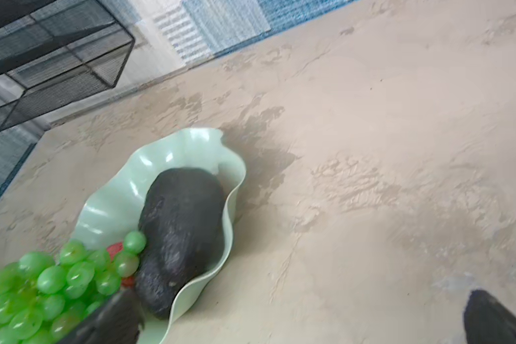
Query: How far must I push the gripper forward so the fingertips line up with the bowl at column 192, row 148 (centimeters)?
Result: 29.2 cm
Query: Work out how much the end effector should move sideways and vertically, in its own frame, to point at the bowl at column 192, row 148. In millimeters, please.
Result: 128 mm left, 122 mm down
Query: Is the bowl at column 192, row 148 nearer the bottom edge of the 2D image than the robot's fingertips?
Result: no
